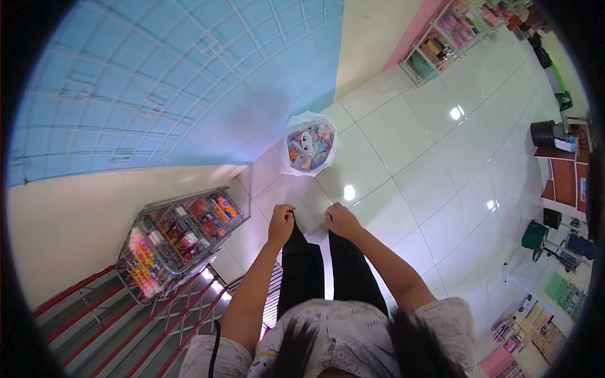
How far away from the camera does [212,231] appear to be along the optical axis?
0.953m

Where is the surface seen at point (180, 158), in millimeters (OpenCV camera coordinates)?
(-376, -114, 496)

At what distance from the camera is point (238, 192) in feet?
3.941

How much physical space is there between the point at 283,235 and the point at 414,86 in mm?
1203

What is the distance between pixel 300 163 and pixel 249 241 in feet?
2.174

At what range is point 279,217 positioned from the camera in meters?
0.551

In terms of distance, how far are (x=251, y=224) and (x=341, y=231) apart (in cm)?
85.3

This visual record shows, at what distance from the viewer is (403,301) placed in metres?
0.317

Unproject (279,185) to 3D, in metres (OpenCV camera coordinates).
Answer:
(-0.149, -0.063, 1.173)

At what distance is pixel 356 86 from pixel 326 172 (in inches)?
22.63

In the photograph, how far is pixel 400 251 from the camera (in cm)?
116.1

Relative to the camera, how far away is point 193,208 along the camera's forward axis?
920 millimetres

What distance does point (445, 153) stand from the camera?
1029 millimetres

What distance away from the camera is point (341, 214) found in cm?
55.0

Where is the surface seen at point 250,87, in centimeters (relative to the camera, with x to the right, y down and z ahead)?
(-13.8, -28.1, 43.4)

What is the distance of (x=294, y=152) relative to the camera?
0.976 m
